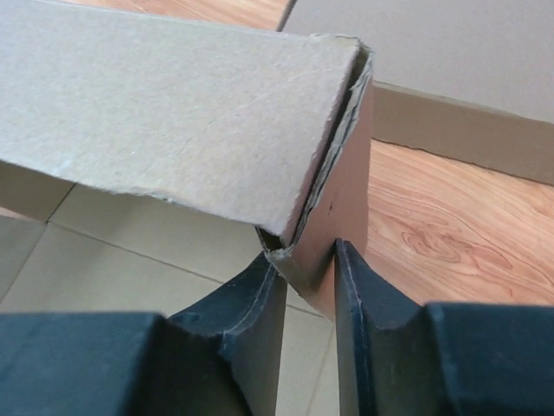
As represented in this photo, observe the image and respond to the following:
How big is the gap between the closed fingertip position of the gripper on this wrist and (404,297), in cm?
6.7

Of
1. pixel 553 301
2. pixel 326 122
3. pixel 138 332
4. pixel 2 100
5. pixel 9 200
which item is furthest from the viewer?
pixel 9 200

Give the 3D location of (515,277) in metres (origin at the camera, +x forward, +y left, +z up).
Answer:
(0.256, -0.174, -0.051)

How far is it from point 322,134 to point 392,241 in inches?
8.08

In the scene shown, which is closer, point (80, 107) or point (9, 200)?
point (80, 107)

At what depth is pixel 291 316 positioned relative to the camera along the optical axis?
26.8 centimetres

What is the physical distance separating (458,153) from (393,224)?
0.079 metres

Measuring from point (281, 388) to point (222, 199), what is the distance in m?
0.204

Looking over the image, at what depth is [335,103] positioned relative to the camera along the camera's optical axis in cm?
9.7

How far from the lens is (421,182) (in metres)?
0.293

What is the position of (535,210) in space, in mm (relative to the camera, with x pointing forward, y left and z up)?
(271, -201, -2)

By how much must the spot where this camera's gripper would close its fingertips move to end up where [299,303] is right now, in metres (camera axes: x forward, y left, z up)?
(0.121, -0.010, -0.053)

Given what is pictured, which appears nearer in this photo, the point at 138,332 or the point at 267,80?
the point at 138,332

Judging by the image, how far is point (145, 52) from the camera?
0.114 meters

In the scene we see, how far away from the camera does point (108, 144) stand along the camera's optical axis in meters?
0.103

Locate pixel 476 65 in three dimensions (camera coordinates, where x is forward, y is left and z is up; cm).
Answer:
(25.2, -14.3, 10.2)

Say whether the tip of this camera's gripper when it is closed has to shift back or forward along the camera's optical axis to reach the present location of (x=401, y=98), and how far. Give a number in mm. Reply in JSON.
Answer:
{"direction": "forward", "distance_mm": 111}

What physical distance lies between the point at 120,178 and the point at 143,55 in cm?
4.1

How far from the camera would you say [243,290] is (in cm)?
9.4

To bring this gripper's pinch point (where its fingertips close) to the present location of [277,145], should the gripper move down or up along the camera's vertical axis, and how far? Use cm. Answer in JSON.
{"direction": "up", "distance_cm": 3.3}

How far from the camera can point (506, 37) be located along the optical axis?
0.258 m

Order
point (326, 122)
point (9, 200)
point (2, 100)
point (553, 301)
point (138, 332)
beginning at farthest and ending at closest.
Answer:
1. point (9, 200)
2. point (553, 301)
3. point (2, 100)
4. point (326, 122)
5. point (138, 332)

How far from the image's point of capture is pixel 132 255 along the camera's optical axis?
0.305 m

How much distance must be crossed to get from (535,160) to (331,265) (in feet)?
0.708

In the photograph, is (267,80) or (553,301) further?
(553,301)

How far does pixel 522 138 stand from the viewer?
24.7 cm
